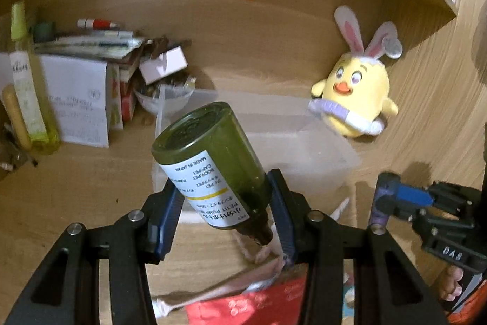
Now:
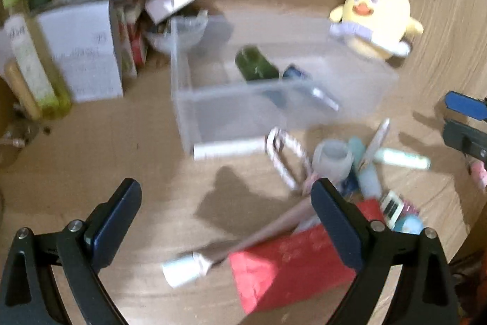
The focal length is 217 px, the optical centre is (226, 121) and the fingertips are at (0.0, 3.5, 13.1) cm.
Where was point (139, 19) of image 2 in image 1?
[132, 77]
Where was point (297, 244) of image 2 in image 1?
[245, 301]
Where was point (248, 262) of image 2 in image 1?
[202, 311]
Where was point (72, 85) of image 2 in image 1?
[63, 127]
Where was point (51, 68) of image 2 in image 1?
[45, 106]
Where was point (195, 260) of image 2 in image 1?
[158, 304]
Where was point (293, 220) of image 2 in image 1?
[245, 283]
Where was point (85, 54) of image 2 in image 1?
[79, 104]
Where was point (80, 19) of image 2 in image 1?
[79, 71]
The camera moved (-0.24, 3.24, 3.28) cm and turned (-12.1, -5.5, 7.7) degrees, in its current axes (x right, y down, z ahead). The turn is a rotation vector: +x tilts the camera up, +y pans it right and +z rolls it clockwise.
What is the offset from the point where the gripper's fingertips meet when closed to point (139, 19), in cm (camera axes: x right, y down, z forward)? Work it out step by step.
In image 1: (132, 77)
Lens distortion: too large to triangulate
Estimated depth ≈ 26.9 cm
Right of the camera ≈ -12.6 cm
Down from the camera ≈ -14.5 cm
Offset = (right, down, depth) - fingertips = (-12.6, -14.5, 26.9) - (0.0, 3.5, 13.1) = (-12.6, -18.0, 13.8) cm
Would closing now pinch that exact spot? no
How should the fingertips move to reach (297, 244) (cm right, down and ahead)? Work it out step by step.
In image 1: (245, 301)
Lens distortion: large, but it has little effect on this depth
Without the rotation = (245, 301) rotated by (12.1, 5.5, -7.7) degrees = (281, 232)
Shift in x = 281 - 297 = -16 px
Pixels from centre = 281 - 226 = 55 px
Depth = (focal length · move right - pixels from centre · move ahead) / shift = (217 · (-0.24) - 55 · 3.28) / (-16) = (-52.08 - 180.4) / (-16) = -232.48 / (-16) = 14.5 cm
Right of the camera ≈ 5.6 cm
Down from the camera ≈ 9.8 cm
Offset = (right, down, depth) - fingertips = (5.6, 9.8, 14.5) - (0.0, 3.5, 13.1) = (5.6, 6.3, 1.4) cm
Would closing now pinch that exact spot? no
